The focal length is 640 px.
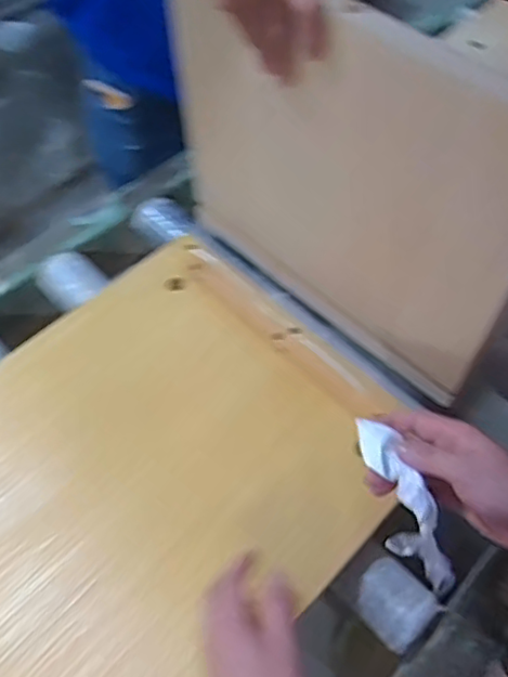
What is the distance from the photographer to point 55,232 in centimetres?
84.7

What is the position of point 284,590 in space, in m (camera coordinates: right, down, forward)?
(0.023, 0.186, 0.500)

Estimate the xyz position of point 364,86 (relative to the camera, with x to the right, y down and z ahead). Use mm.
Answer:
(84, -191, 463)

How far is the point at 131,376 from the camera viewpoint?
697 mm

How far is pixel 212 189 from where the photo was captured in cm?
73.2

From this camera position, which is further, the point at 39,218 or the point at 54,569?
the point at 39,218

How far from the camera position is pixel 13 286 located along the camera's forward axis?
31.82 inches

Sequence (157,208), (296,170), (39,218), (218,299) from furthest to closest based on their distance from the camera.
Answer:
(39,218) → (157,208) → (218,299) → (296,170)

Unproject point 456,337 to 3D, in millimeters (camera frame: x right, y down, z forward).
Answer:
(194, -3, 611)

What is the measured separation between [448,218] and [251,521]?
35.7 cm

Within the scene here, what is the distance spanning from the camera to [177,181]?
2.846 feet

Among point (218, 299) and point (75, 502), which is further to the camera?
point (218, 299)

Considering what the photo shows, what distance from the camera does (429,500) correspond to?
499 millimetres

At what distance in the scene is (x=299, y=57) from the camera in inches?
18.83

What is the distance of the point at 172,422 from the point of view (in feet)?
2.270

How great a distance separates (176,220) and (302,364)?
11.61 inches

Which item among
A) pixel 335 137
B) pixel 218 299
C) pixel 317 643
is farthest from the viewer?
pixel 317 643

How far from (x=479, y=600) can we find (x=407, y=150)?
41.5 centimetres

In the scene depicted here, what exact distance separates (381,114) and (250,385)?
1.077 ft

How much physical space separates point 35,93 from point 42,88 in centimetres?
3.3

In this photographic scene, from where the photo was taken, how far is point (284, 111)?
1.761 ft

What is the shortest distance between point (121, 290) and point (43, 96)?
149.5cm

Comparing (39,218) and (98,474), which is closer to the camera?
(98,474)
